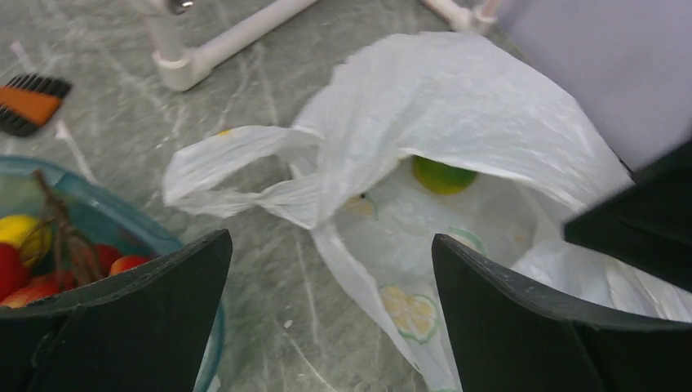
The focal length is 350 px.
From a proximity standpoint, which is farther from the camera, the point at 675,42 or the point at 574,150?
the point at 675,42

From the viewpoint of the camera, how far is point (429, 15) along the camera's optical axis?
0.535 meters

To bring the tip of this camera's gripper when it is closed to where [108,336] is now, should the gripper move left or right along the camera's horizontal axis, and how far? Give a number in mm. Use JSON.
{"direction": "left", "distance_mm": 44}

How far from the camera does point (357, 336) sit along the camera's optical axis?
13.56 inches

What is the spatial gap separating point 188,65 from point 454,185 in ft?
1.044

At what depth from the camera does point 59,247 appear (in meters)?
0.241

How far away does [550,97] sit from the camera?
0.738 feet

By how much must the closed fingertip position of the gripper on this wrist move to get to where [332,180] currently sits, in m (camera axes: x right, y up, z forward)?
(-0.003, 0.030, 0.100)

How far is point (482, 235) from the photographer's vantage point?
417 mm

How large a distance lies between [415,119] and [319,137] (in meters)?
0.069

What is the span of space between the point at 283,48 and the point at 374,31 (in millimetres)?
137

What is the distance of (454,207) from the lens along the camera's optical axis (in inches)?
16.63

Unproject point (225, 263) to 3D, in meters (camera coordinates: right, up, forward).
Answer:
(-0.049, -0.027, 0.145)

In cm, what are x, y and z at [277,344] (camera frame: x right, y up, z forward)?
(-6.3, -13.5, 32.6)

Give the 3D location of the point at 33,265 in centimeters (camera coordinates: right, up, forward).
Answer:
(-21.4, -4.6, 23.9)

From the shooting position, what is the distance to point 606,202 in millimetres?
187

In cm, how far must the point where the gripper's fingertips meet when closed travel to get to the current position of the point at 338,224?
23.2

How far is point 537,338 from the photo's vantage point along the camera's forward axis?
6.9cm

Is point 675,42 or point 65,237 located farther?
point 675,42

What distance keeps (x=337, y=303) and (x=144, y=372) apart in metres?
0.275

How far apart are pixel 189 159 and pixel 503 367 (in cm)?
21.3

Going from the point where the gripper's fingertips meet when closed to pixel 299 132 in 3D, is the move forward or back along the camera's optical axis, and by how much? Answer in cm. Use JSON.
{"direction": "forward", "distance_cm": 10.0}

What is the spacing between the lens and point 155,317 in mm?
91

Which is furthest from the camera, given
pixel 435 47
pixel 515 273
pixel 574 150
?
pixel 435 47

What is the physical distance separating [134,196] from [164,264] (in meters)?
0.288

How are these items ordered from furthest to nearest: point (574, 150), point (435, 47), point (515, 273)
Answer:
point (435, 47), point (574, 150), point (515, 273)
